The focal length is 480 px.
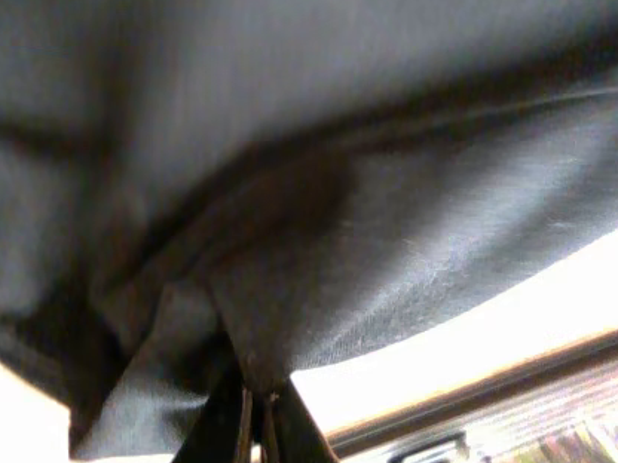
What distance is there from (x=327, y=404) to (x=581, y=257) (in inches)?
5.60

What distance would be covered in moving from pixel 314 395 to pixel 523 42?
17.7cm

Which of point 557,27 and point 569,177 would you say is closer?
point 557,27

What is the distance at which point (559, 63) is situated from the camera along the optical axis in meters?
0.187

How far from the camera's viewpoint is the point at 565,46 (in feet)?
0.604

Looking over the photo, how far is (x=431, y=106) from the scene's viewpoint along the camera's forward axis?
0.181 meters

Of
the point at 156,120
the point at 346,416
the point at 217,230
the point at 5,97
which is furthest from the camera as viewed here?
the point at 346,416

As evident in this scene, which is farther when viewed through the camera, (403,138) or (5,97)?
(403,138)

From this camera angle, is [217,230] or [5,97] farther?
[217,230]

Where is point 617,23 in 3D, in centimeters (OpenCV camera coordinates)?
(11.2, -7.6, 18.4)

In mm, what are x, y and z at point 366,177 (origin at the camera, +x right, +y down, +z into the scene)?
(21, -21, 186)

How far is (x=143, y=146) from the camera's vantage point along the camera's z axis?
15.0 cm

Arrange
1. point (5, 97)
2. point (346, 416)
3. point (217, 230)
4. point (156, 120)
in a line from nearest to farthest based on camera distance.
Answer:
point (5, 97) → point (156, 120) → point (217, 230) → point (346, 416)

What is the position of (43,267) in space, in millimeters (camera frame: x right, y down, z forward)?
(-92, 13, 159)

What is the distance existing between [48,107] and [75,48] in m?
0.020

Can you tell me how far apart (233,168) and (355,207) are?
5.0 centimetres

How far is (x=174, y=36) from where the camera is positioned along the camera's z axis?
0.132 m

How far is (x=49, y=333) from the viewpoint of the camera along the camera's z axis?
0.170 metres

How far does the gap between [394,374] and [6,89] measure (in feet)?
0.689

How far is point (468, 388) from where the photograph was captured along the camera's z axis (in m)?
0.278

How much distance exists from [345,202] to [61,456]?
0.545 feet

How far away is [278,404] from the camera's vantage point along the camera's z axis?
76 millimetres

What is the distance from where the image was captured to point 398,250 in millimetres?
198
